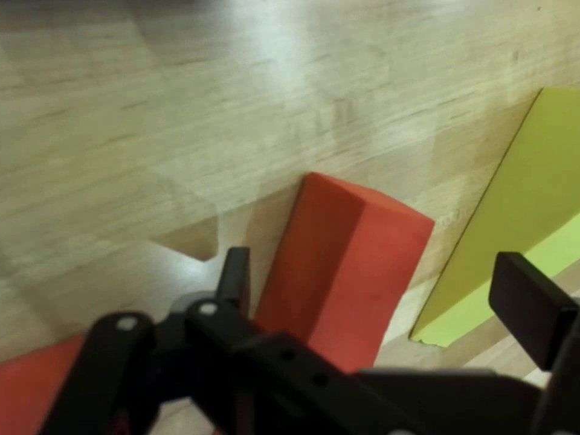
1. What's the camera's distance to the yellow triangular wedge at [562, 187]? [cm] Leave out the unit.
20.1
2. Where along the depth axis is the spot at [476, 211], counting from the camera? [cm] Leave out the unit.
23.1
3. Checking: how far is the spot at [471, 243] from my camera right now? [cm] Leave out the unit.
22.9
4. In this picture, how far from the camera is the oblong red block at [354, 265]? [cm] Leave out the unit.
14.7
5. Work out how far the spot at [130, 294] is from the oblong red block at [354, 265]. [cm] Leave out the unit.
7.9
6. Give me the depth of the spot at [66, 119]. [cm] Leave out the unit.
12.9
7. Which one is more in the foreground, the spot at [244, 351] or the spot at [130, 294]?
spot at [244, 351]
